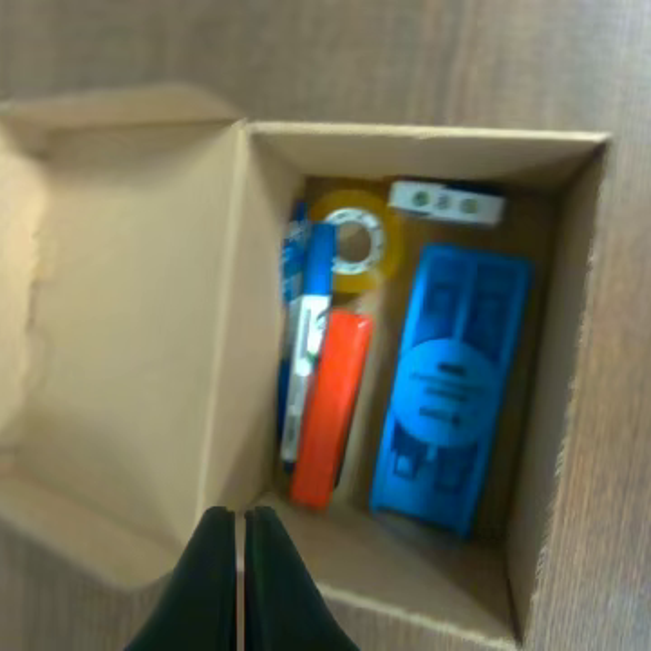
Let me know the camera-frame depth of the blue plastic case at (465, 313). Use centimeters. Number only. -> 29.0
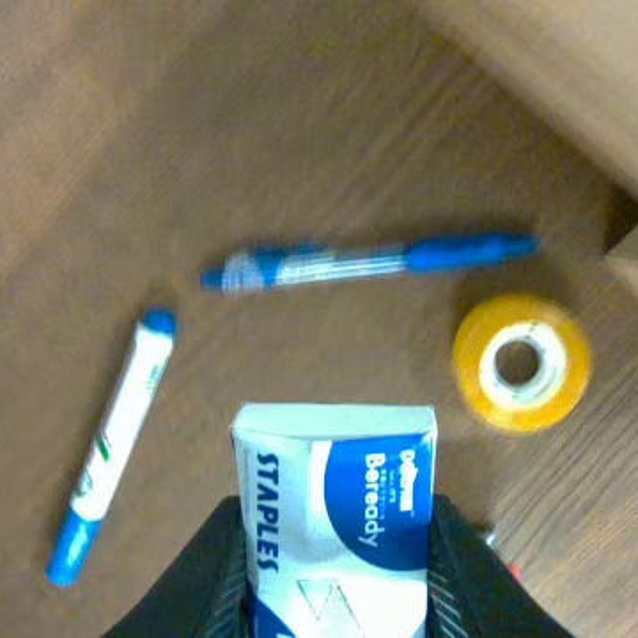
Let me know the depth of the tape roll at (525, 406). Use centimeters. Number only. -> 24.2
